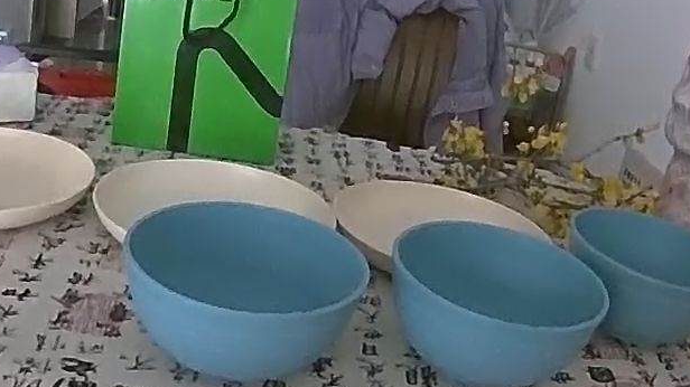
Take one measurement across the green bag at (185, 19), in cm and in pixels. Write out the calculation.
Actual size: about 17.8 cm
Edges: (123, 12), (292, 33)
Size in the image = sqrt((292 - 123)^2 + (33 - 12)^2) = 170 px
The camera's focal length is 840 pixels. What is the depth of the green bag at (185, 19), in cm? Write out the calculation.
Distance from the camera = focal length * actual size / size in the image = 840 * 17.8 / 170 = 88.0 cm
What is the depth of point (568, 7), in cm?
244.1
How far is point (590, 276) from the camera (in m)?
0.566
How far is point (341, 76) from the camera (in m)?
1.534
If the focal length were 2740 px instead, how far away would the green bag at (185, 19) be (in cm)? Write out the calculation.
Distance from the camera = focal length * actual size / size in the image = 2740 * 17.8 / 170 = 286.9 cm
